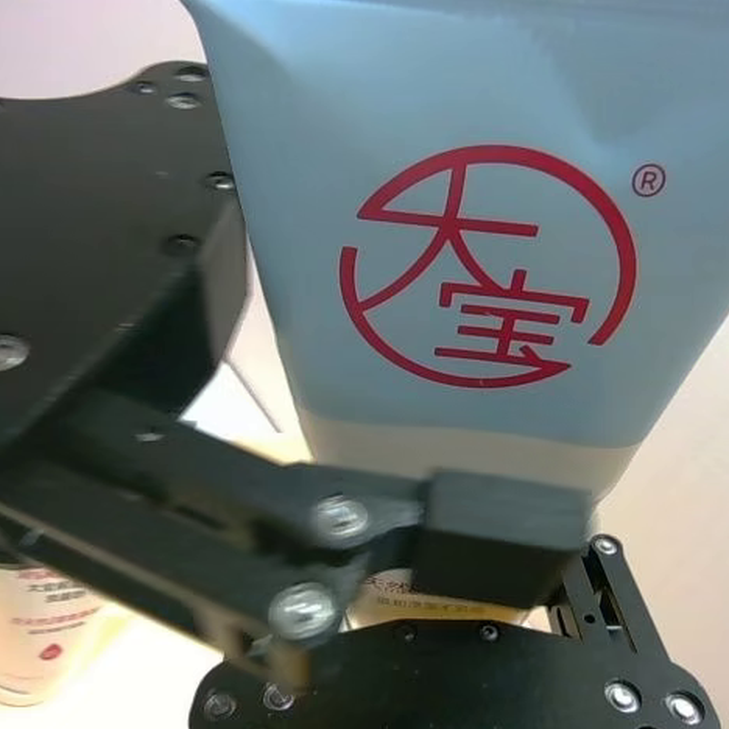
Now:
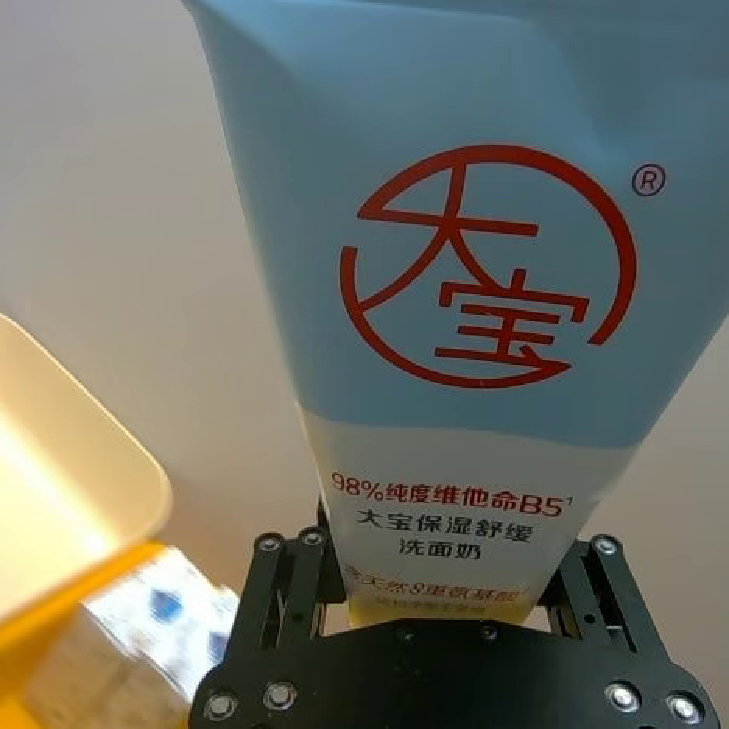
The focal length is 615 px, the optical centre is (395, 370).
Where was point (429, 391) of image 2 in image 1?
moved
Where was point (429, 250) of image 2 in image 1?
moved
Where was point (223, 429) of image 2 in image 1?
hidden
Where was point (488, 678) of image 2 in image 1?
on the gripper
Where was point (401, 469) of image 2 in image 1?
moved
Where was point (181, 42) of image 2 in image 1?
hidden
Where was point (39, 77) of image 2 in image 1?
hidden
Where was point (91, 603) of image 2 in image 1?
out of view
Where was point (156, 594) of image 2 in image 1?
out of view
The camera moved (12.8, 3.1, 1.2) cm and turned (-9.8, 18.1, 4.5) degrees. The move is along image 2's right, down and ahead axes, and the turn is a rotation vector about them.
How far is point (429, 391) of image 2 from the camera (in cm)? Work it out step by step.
Same point in image 1: it moved, so can't triangulate
Depth ≈ 9.4 cm
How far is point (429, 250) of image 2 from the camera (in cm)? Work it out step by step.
Same point in image 1: it moved, so can't triangulate
Depth ≈ 7.8 cm
